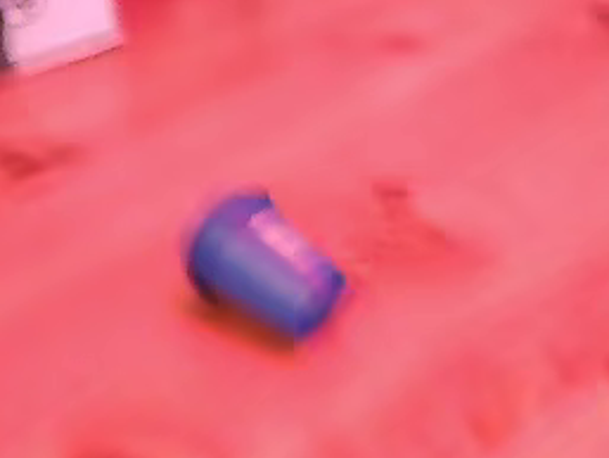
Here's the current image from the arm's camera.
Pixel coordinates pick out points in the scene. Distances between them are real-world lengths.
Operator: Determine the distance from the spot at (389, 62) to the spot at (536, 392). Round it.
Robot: 19 cm or so.
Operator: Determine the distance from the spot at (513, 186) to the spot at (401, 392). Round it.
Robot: 11 cm or so.
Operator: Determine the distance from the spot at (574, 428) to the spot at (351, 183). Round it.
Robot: 13 cm or so.
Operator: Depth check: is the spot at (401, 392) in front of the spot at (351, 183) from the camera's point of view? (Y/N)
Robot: Y
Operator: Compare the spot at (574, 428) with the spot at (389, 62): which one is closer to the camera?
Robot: I'd say the spot at (574, 428).
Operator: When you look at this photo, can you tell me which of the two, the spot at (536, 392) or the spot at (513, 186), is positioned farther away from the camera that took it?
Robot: The spot at (513, 186) is the farther one.
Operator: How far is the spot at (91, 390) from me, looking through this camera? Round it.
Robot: It's roughly 31 cm from the lens.
